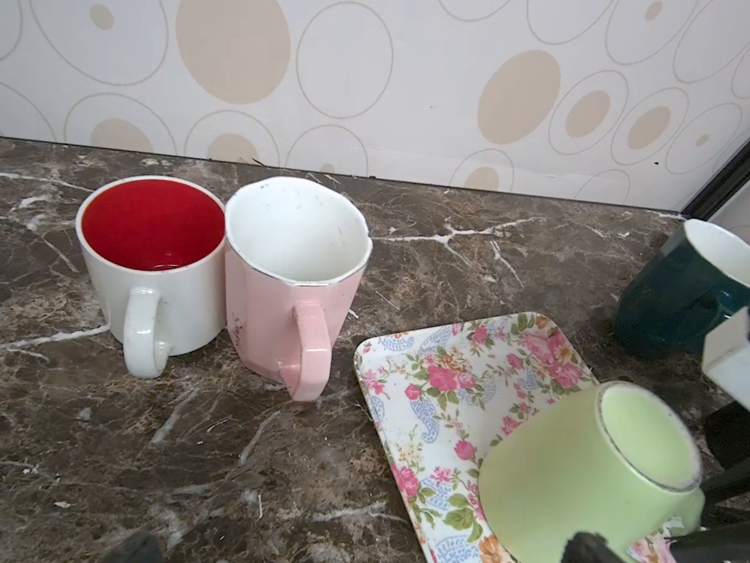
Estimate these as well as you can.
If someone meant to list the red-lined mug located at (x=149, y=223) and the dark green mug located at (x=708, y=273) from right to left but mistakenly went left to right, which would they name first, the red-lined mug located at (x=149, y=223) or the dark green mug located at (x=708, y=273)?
The red-lined mug
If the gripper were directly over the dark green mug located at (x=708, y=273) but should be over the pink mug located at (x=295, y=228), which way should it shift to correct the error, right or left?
Left
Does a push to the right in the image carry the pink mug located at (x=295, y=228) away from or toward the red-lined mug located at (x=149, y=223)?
Away from
